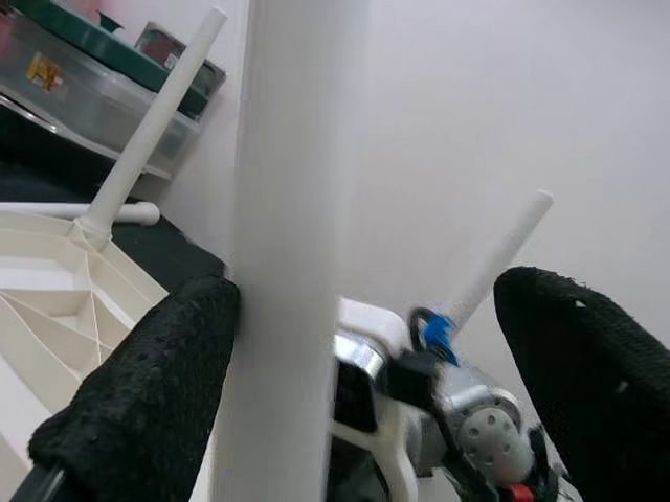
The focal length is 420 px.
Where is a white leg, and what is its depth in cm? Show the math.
Position in the image: (288, 252)
Opposite edges: (235, 245), (336, 255)
Apparent size = √((336 - 235)² + (255 - 245)²) = 101 px
Physical size ≈ 2.5 cm
Depth = focal length × physical size / apparent size = 420 × 2.5 / 101 = 10.4 cm
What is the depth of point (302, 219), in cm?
9.9
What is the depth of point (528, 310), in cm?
8.8
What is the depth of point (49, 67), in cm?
69.3
